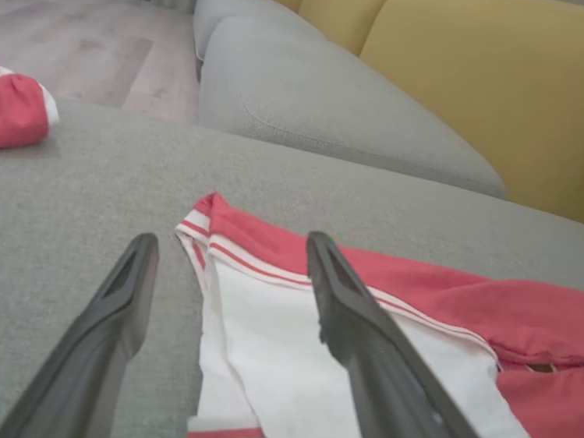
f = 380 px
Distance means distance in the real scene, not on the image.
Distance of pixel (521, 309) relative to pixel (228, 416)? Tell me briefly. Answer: About 22.2 cm.
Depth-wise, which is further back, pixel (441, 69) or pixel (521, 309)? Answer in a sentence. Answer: Pixel (441, 69) is further.
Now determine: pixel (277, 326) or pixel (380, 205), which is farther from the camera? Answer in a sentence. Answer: Pixel (380, 205) lies farther out.
